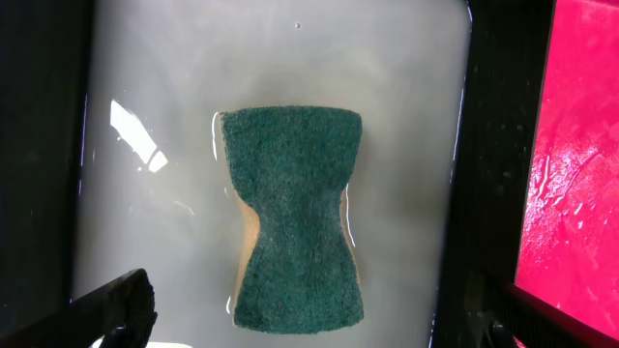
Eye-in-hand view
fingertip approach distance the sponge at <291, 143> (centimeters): 4
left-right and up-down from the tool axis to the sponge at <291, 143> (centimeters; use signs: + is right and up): [-1, 3]
